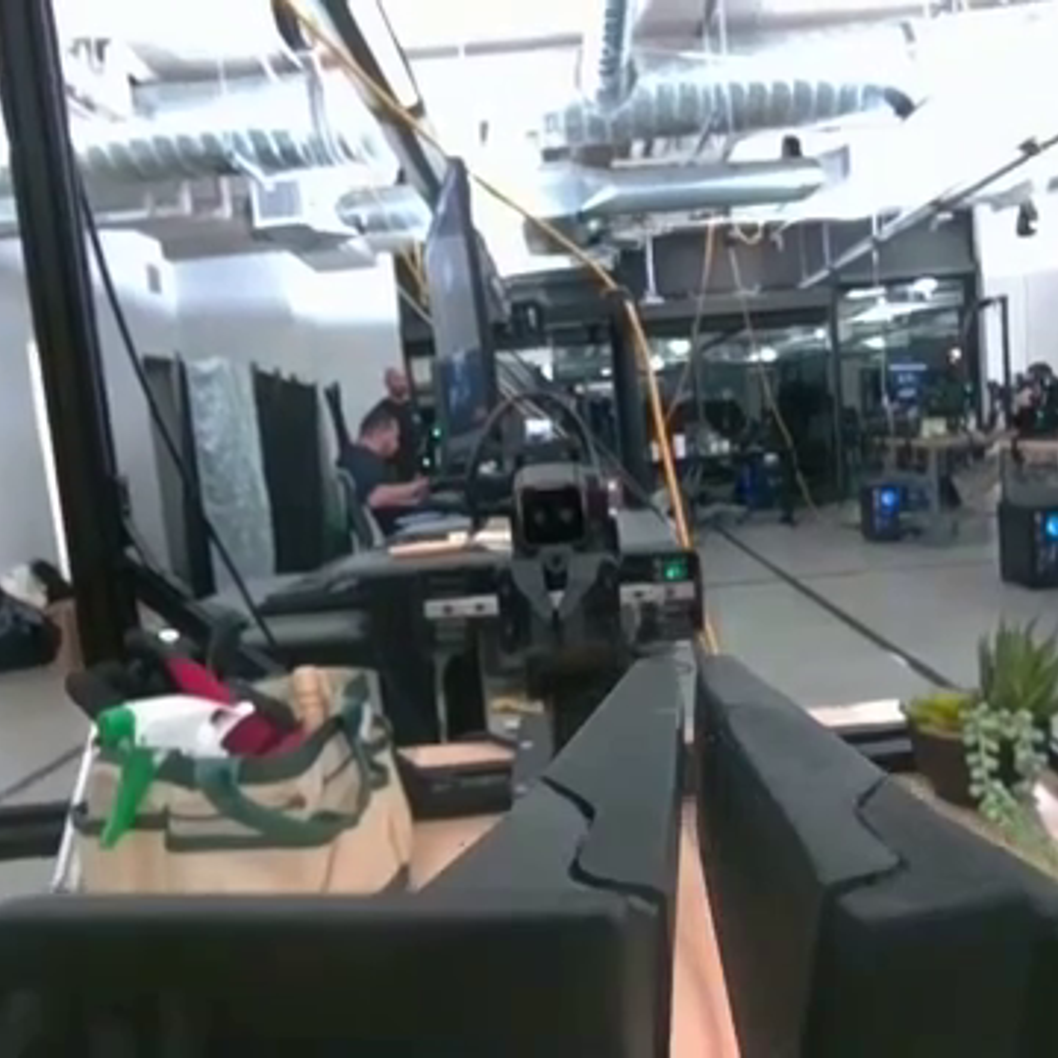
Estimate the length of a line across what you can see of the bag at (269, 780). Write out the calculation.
Real size ≈ 17.3 cm
Opposite edges: (86, 780), (398, 780)
Apparent size = 398 - 86 = 312 px
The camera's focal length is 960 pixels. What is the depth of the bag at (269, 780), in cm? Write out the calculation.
Depth = focal length × real size / apparent size = 960 × 17.3 / 312 = 53.2 cm
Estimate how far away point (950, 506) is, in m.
6.64
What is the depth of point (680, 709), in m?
0.09
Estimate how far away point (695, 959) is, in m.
0.53
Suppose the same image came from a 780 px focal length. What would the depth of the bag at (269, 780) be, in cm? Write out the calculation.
Depth = focal length × real size / apparent size = 780 × 17.3 / 312 = 43.2 cm
